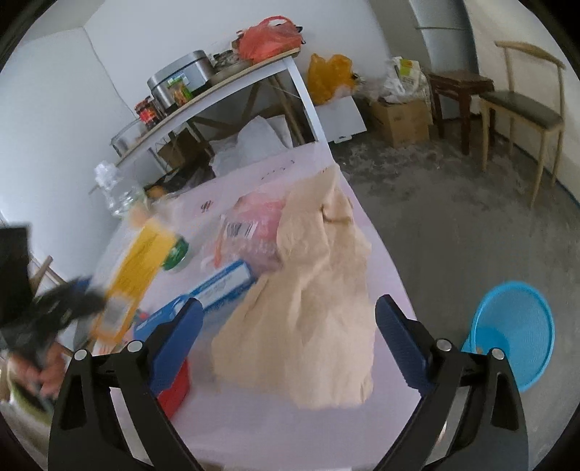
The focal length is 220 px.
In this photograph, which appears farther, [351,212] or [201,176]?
[201,176]

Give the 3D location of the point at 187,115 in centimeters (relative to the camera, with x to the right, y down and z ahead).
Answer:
(-37.1, -46.0, 67.3)

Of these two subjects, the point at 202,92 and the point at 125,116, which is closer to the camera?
the point at 202,92

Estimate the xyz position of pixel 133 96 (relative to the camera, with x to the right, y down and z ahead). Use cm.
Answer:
(-158.5, -146.7, 152.1)

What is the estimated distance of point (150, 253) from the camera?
0.470 ft

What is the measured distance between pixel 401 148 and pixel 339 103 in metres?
0.544

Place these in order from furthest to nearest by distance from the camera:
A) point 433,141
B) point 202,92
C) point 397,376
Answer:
point 433,141
point 202,92
point 397,376

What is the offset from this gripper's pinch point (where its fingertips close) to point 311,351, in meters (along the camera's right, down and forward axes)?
(0.016, 0.039, 0.008)

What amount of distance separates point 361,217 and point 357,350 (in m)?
0.185

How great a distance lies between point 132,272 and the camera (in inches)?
5.38

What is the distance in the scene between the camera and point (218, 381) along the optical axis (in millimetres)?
194

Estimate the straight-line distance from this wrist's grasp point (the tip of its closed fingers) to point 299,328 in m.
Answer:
0.031

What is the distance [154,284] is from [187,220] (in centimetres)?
19.2

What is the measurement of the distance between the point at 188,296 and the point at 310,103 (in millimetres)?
705

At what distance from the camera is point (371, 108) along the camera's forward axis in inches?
50.90

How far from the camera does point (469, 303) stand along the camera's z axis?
1.673 feet

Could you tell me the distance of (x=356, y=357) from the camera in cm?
14.2

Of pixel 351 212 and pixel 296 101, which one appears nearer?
pixel 351 212

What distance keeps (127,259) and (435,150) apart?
1.491m

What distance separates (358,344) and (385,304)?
6.9 cm

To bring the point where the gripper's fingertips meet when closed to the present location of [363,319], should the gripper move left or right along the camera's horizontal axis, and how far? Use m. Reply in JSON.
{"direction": "right", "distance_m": 0.058}

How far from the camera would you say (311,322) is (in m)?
0.148

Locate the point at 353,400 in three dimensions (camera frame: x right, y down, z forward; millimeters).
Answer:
(51, 123, 132)

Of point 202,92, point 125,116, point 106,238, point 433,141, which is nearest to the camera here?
point 202,92

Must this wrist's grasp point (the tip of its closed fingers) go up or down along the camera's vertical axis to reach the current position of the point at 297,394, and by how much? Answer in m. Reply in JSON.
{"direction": "down", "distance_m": 0.067}

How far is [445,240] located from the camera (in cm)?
69.8

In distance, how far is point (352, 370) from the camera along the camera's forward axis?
5.41 inches
